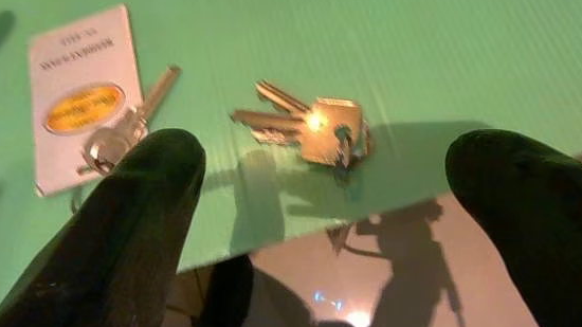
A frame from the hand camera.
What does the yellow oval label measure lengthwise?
The length of the yellow oval label is about 3.9 cm.

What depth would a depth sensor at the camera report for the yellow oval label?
The depth of the yellow oval label is 19.3 cm.

